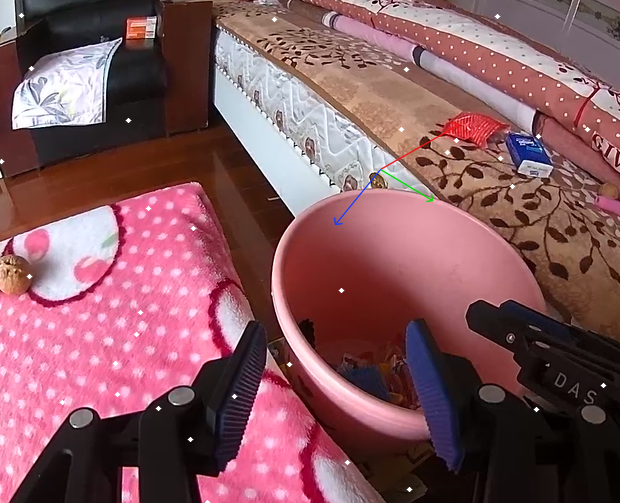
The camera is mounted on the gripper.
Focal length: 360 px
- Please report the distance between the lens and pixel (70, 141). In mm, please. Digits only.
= 1059
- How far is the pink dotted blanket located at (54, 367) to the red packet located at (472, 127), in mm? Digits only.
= 562
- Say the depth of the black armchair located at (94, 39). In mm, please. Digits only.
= 1145
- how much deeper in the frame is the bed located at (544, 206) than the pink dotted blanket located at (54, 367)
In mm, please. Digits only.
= 187
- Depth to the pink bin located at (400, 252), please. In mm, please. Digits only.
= 365
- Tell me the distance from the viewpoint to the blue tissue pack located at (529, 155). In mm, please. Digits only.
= 419
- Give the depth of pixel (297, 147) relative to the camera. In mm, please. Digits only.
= 807
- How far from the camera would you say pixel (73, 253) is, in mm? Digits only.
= 263
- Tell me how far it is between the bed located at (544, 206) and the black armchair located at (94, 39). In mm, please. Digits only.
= 1714
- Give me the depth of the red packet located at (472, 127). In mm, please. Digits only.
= 458
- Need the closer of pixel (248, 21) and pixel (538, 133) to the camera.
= pixel (538, 133)
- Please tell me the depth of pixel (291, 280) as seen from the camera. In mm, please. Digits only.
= 270
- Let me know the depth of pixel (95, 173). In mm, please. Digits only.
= 1113
